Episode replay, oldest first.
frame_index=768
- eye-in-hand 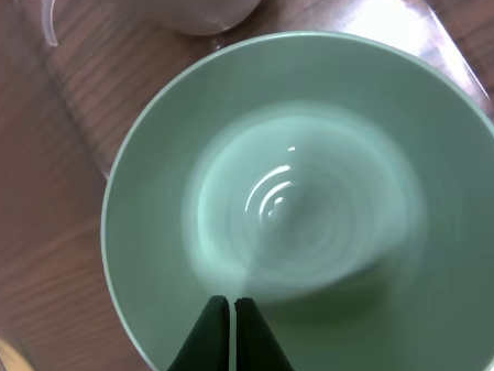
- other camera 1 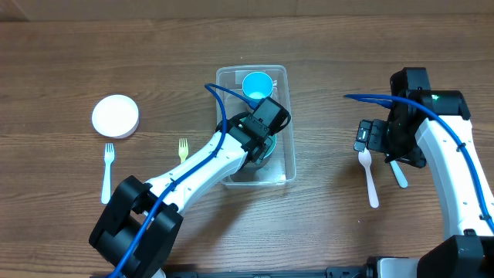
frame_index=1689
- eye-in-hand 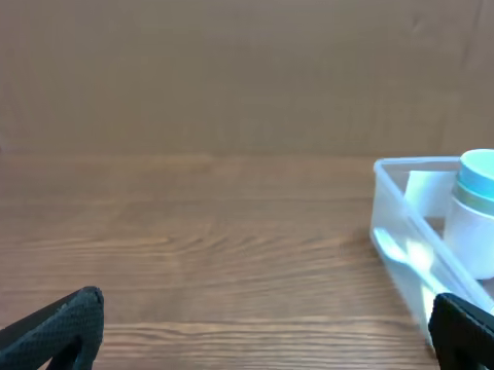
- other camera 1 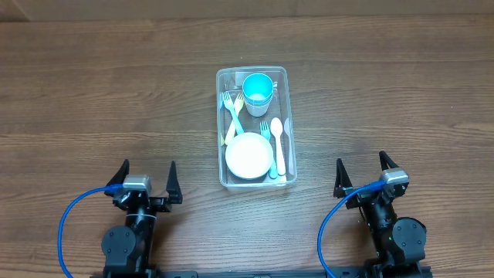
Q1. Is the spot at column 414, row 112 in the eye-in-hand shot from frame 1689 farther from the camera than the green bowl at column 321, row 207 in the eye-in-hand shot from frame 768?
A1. yes

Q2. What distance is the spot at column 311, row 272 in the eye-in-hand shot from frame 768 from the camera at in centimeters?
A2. 15.3

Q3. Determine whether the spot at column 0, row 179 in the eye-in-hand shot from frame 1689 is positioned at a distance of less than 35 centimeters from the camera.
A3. no

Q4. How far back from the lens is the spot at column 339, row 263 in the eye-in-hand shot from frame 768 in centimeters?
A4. 15.0

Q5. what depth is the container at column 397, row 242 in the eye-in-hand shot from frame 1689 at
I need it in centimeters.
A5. 31.7

